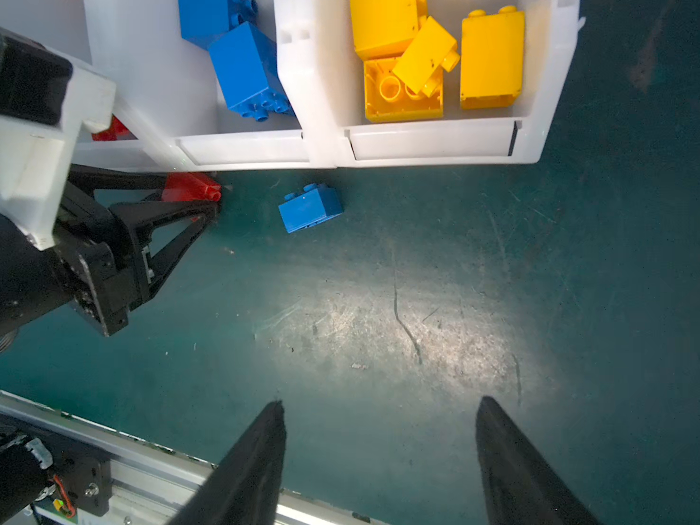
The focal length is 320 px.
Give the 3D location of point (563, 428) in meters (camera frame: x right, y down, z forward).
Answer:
(0.149, 0.108, 0.219)

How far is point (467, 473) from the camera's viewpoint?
9.74 inches

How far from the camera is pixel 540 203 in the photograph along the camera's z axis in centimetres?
19.8

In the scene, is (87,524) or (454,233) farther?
(87,524)

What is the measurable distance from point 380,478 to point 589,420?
16.3 centimetres

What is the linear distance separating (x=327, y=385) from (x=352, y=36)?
0.242 m

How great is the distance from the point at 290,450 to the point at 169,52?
306 mm

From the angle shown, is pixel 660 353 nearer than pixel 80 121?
No

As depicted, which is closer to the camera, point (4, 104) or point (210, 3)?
point (4, 104)

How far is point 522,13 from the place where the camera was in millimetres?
155

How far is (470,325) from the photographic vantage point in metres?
0.226

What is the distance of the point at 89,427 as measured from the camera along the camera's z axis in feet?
1.238

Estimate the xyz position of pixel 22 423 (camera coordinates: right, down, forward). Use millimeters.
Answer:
(-361, 166, 394)

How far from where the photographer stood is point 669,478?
0.203 meters

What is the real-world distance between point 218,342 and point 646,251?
330 mm

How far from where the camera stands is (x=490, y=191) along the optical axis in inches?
8.11

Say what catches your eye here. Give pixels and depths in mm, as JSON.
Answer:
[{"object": "dark green desk", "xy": [409, 294], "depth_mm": 237}, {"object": "loose blue plastic brick", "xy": [310, 207], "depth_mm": 216}, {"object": "small red plastic brick", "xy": [190, 187], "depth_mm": 259}]

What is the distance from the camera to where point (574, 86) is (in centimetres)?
18.0
